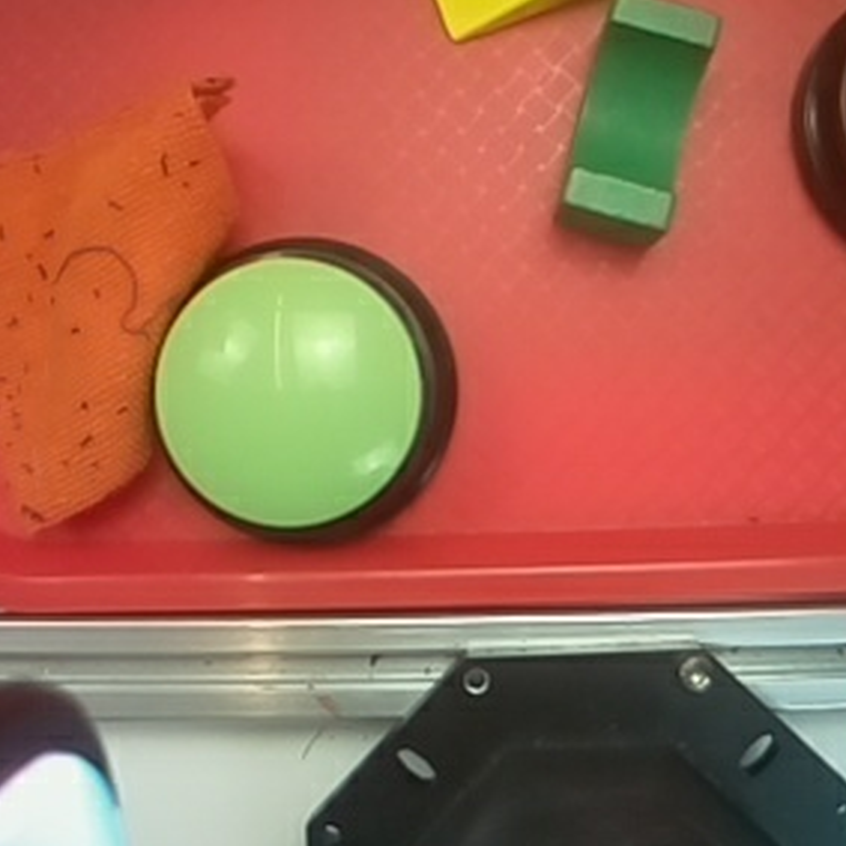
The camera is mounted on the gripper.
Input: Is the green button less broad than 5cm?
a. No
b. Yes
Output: a
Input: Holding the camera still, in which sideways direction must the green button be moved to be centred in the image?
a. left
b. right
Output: b
